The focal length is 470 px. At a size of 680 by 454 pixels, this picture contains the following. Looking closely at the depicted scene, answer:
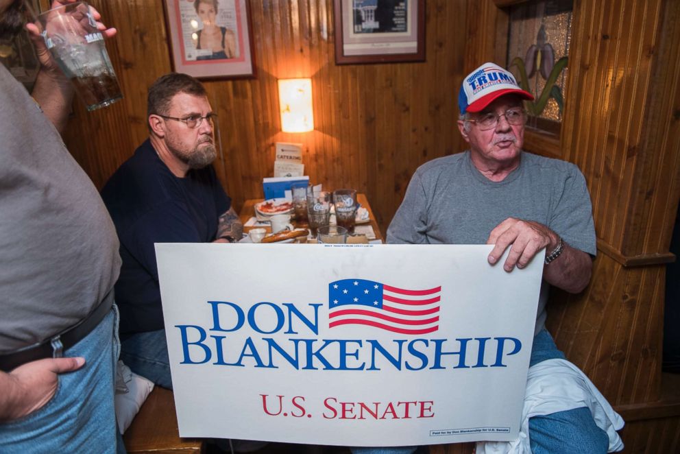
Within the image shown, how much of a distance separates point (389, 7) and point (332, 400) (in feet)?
8.41

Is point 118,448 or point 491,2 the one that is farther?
point 491,2

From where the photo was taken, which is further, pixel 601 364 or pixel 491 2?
pixel 491 2

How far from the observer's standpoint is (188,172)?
204 centimetres

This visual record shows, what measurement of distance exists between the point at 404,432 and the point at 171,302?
63 centimetres

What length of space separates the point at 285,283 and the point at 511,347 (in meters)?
0.53

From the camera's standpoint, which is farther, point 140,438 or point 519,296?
point 140,438

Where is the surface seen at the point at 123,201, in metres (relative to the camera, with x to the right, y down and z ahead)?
(-0.75, -0.09, 1.63)

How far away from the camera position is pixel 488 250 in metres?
0.99

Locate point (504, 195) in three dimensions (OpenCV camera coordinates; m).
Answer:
(0.54, -0.10, 1.55)

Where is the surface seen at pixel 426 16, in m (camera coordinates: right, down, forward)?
(0.55, -1.33, 3.00)

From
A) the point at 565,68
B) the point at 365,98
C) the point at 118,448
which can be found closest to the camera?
the point at 118,448

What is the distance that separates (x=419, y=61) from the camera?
122 inches

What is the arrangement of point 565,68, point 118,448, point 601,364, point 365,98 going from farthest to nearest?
1. point 365,98
2. point 565,68
3. point 601,364
4. point 118,448

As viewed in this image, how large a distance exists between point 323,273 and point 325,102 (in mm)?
2357

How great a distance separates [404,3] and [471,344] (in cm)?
251

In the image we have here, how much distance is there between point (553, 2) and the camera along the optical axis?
195 centimetres

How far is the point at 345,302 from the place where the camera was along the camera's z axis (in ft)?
3.35

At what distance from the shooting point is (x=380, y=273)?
3.27ft

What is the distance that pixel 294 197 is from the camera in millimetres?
2404

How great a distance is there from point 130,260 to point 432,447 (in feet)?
3.73

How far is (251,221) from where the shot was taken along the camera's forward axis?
8.19ft

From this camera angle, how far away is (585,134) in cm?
152
